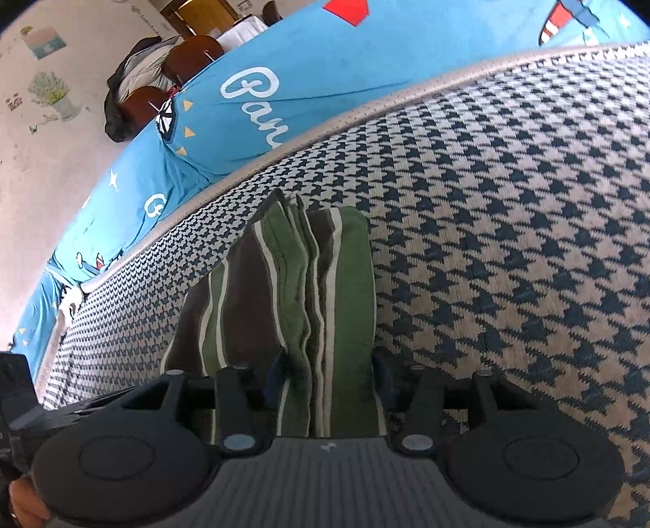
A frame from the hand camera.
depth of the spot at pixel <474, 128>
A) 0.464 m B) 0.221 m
B
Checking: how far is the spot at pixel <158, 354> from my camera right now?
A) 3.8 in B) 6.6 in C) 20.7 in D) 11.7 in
D
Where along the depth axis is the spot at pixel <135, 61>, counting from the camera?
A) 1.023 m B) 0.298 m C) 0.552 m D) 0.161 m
A
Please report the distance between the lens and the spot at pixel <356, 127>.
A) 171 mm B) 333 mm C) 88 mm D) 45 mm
B
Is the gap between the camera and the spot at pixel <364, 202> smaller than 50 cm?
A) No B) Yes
B
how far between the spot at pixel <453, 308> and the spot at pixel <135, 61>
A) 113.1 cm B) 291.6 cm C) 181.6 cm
C
